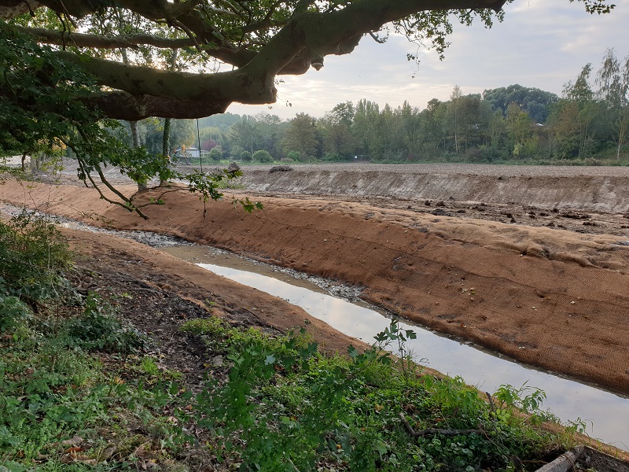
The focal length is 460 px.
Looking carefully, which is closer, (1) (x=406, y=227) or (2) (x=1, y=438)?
(2) (x=1, y=438)

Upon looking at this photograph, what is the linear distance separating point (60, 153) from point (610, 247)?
10784 millimetres

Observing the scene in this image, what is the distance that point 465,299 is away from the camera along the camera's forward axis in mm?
9938

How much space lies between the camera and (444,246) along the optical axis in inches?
456

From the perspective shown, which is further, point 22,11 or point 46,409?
point 22,11

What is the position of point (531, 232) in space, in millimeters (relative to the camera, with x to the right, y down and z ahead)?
(5281, -86, 11055)

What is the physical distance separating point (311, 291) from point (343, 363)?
564 centimetres

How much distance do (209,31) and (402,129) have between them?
4440cm

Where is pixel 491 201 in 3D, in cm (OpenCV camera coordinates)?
(780, -150, 2002)

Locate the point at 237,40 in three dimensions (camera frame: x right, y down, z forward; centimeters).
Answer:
(-152, -384, 894)

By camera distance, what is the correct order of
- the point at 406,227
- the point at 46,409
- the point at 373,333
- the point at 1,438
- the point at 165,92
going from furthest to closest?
1. the point at 406,227
2. the point at 373,333
3. the point at 165,92
4. the point at 46,409
5. the point at 1,438

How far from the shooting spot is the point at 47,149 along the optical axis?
627 centimetres

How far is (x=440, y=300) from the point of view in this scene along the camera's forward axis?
400 inches

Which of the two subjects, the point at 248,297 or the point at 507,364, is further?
the point at 248,297

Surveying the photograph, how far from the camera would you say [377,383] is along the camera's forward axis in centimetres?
577

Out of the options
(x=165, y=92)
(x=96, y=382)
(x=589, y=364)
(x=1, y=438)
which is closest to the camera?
(x=1, y=438)

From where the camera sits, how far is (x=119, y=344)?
208 inches

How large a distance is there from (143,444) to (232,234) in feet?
45.0

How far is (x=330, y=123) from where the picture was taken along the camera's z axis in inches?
2292

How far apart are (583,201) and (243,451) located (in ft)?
61.4

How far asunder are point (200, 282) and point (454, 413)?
651 cm

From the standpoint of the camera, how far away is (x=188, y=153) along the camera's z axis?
6078cm

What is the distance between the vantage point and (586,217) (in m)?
14.5
